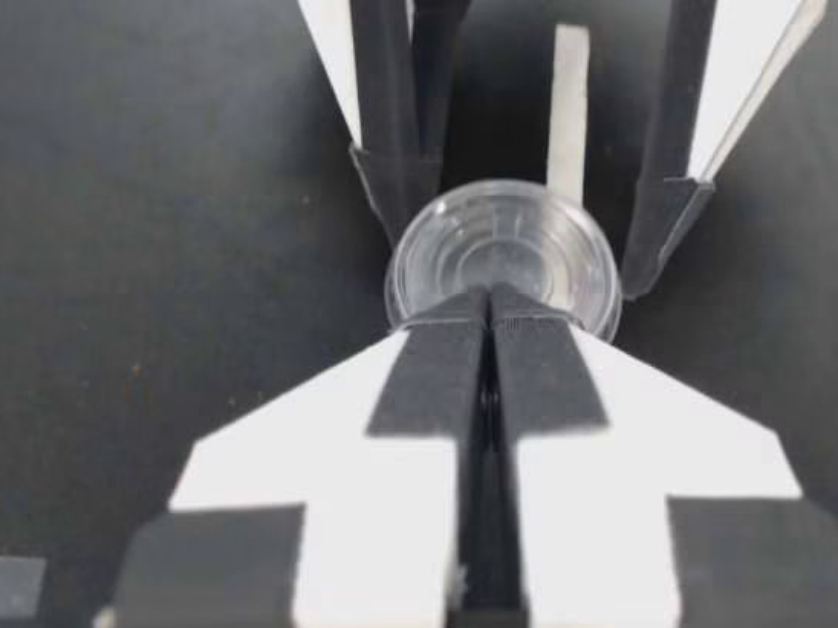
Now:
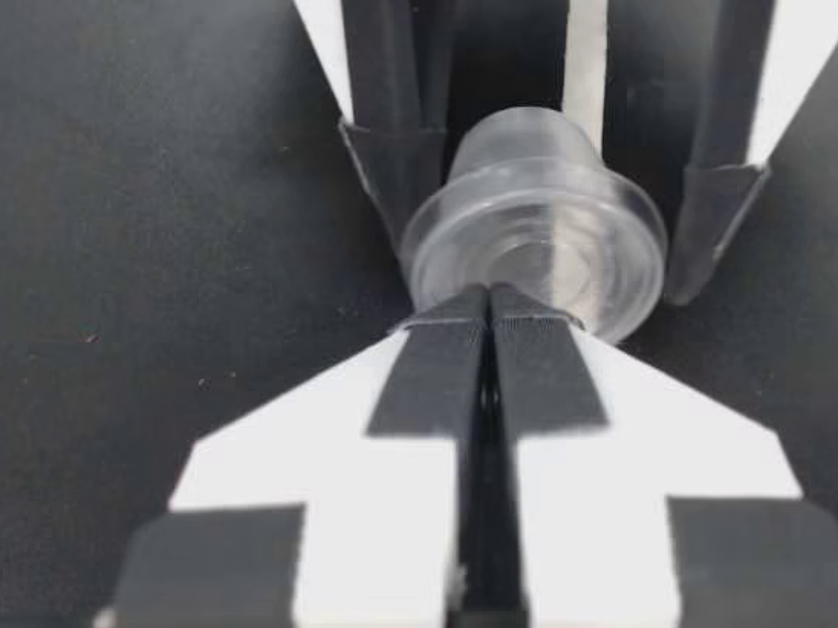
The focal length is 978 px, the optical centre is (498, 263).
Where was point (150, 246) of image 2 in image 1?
[186, 286]
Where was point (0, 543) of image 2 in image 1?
[56, 543]
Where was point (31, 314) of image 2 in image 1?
[82, 344]
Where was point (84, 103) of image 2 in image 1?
[128, 161]
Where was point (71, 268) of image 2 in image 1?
[117, 304]
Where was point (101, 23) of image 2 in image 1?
[142, 91]
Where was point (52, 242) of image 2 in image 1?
[100, 282]
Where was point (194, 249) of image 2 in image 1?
[225, 288]
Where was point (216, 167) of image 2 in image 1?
[244, 216]
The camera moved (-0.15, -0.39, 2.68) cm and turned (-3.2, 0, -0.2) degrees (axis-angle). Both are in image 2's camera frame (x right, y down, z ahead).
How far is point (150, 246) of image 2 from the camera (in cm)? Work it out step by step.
Match in image 1: (186, 286)
Lens distortion: small
Without the rotation = (186, 286) rotated by (3.2, 0, 0.2) degrees = (186, 230)
Shift in x = 186 - 150 = 36 px
Pixels from centre = 186 - 498 = -312 px
Depth = (focal length * move right - pixels from centre * move ahead) / shift = (978 * (-0.15) - (-312) * 2.68) / 36 = (-146.7 - (-836.16)) / 36 = 689.46 / 36 = 19.2 cm
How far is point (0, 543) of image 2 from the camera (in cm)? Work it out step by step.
Match in image 1: (56, 543)
Lens distortion: small
Without the rotation = (56, 543) rotated by (3.2, 0, 0.2) degrees = (61, 483)
Shift in x = 61 - 0 = 61 px
Pixels from centre = 61 - 498 = -437 px
Depth = (focal length * move right - pixels from centre * move ahead) / shift = (978 * (-0.15) - (-437) * 2.68) / 61 = (-146.7 - (-1171.16)) / 61 = 1024.46 / 61 = 16.8 cm
